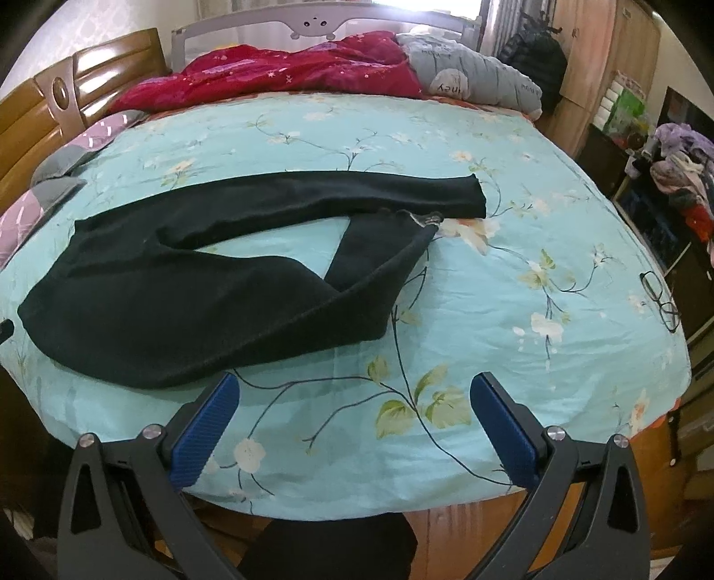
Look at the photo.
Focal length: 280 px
1. Along the viewing direction, how far away is the spot at pixel column 488, row 85? (in centimetres) Round it.
82 cm, roughly.
2. Where in the image can you see the grey duvet? If something is missing from the image, reply N/A.
column 481, row 76
3. The spot at pixel column 407, row 312 is how far from the camera? (in centimetres) Round it.
I'd say 25 cm.
